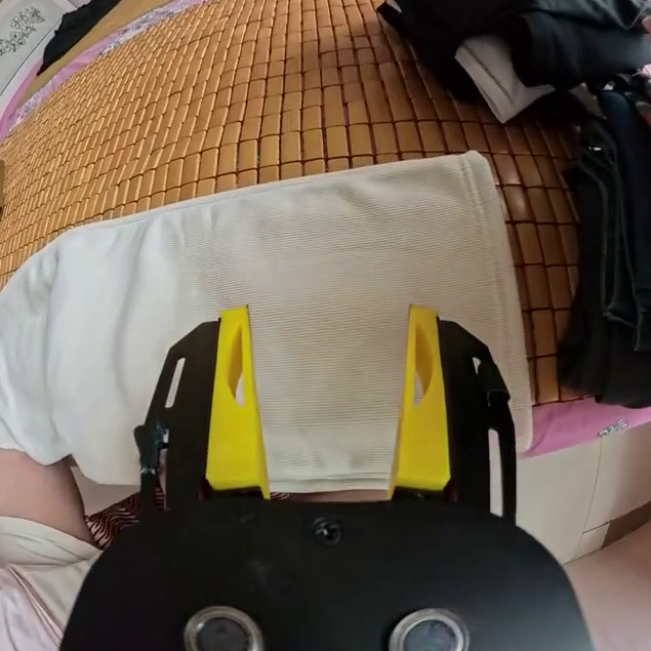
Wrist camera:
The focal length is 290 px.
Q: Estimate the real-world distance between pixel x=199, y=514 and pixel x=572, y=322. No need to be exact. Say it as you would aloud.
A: Twenty-four centimetres
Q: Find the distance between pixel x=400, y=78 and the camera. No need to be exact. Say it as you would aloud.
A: Twenty-one centimetres
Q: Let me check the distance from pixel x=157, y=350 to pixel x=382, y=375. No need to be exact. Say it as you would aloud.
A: Eighteen centimetres
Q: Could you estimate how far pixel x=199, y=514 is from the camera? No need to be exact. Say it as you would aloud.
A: Five centimetres
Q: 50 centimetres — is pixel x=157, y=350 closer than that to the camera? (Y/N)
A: Y
